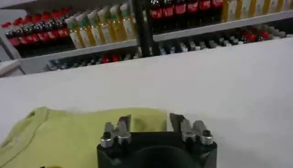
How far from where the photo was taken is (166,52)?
1.108 meters

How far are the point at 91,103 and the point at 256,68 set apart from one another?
0.380 meters

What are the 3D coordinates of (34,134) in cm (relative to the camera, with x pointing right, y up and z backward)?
(-21.3, -8.9, -28.1)

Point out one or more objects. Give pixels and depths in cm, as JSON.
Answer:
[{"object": "T-shirt", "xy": [59, 136], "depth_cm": 26.2}]

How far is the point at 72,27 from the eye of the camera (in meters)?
0.968

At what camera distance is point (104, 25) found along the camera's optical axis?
3.131 feet

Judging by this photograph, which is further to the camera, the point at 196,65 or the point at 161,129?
the point at 196,65

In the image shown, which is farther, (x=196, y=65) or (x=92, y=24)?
(x=92, y=24)

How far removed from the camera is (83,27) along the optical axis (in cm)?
96.9

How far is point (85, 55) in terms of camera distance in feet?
4.139

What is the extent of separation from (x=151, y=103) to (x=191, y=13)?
0.813 meters

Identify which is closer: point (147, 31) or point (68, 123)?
point (68, 123)

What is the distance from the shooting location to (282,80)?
0.956ft

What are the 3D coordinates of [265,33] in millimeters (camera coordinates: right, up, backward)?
(737, 336, -942)

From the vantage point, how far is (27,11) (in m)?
1.224

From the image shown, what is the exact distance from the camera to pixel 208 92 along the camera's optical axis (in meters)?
0.300

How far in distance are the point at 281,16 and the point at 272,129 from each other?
3.270 ft

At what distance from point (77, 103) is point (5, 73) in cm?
69.4
